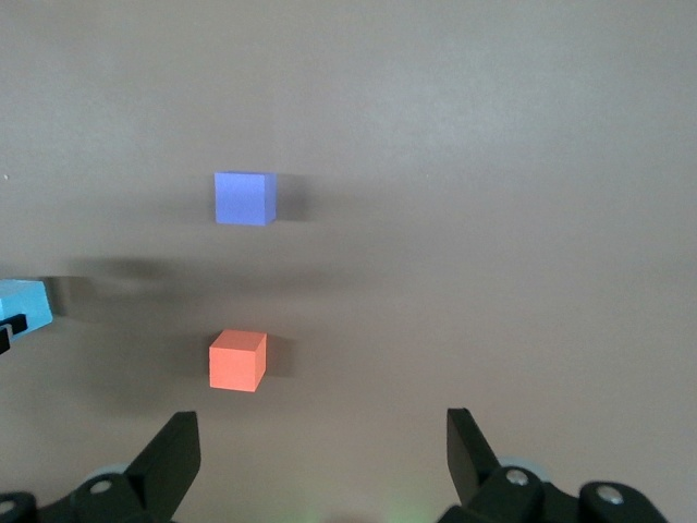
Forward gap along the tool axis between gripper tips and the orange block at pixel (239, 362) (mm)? 379 mm.
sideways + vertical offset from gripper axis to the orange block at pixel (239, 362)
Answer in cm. Left: 13 cm, down: 11 cm.
